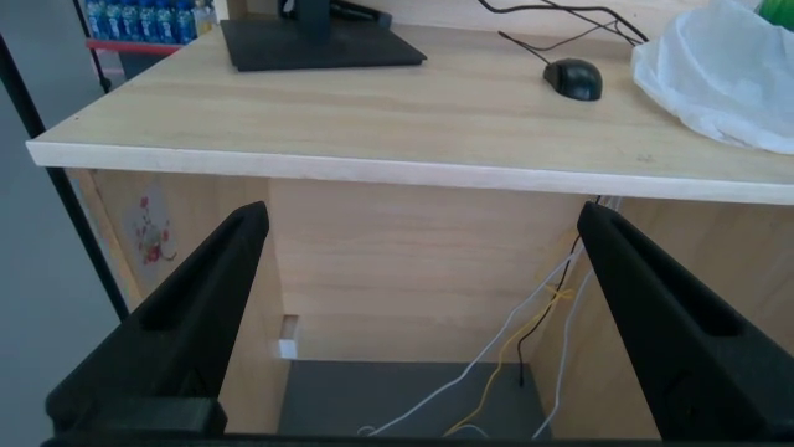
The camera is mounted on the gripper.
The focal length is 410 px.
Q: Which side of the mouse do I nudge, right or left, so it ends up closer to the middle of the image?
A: right
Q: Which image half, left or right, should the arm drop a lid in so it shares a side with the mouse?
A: right
